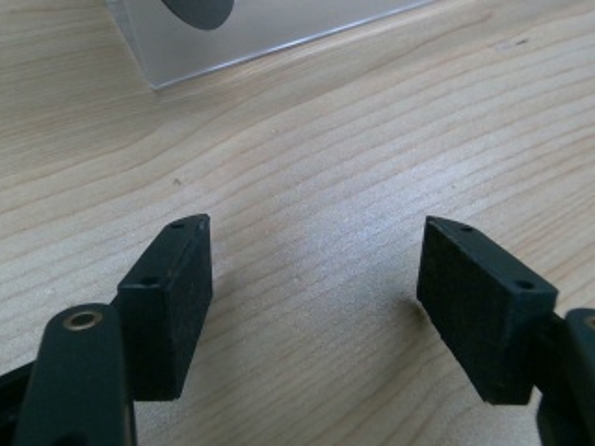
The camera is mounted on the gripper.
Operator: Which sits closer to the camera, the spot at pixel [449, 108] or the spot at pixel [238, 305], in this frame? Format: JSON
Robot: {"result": "spot at pixel [238, 305]"}
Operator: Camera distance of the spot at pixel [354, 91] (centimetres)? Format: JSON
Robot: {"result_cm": 19.3}
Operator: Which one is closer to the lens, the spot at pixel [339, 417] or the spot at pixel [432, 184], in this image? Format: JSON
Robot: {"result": "spot at pixel [339, 417]"}
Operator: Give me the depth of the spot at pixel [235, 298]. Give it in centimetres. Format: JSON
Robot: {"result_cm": 13.7}
